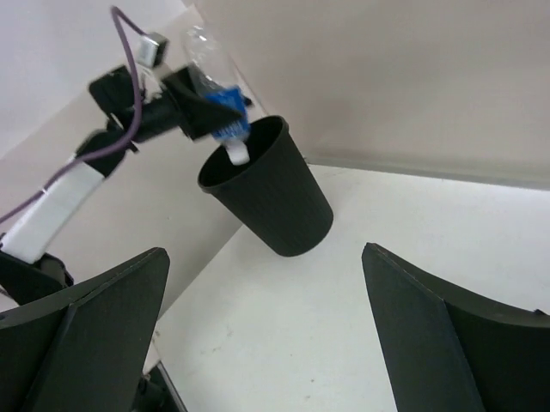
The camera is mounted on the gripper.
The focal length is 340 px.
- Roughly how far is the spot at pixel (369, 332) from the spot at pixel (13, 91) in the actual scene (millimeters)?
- about 882mm
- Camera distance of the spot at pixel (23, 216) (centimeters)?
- about 51.2cm
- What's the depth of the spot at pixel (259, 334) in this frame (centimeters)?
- about 71.4cm
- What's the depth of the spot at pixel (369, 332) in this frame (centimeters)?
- about 58.2cm
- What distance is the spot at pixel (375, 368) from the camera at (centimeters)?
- about 53.3cm
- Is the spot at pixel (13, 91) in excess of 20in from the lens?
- yes
